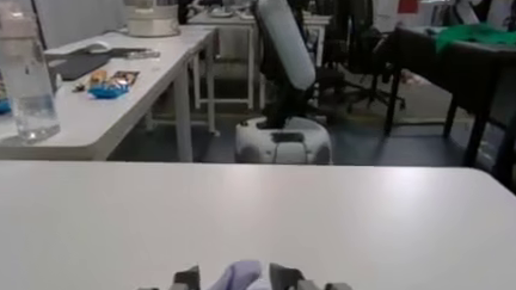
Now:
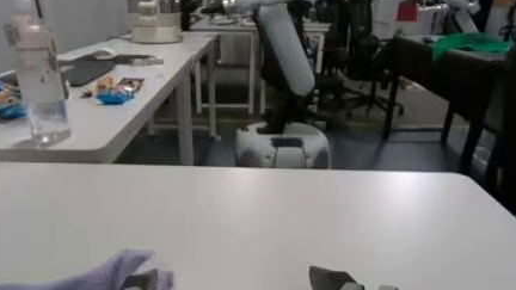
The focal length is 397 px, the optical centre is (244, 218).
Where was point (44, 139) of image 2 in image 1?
[31, 135]
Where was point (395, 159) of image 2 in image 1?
[398, 154]
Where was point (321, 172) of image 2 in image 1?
[324, 168]
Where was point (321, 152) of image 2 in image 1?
[323, 147]
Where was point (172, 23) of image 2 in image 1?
[169, 15]
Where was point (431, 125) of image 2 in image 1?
[434, 119]
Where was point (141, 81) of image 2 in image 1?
[136, 75]
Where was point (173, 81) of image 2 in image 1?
[170, 75]
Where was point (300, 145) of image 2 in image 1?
[301, 140]
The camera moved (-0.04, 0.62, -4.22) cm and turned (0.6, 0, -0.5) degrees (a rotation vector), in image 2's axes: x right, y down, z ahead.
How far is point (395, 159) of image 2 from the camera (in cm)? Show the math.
In image 1: (398, 154)
Lens distortion: small
With the camera's turn undone = (398, 154) rotated by (-0.6, 0, 0.5) degrees = (398, 160)
Shift in x = 398 - 395 = 3 px, too small to triangulate
Depth by eye ≈ 278.8 cm
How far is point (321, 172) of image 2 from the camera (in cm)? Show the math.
In image 1: (324, 168)
Lens distortion: small
With the camera's turn undone = (324, 168) rotated by (-0.6, 0, 0.5) degrees = (324, 173)
Shift in x = 324 - 321 = 3 px, too small to triangulate
Depth by eye ≈ 60.0 cm
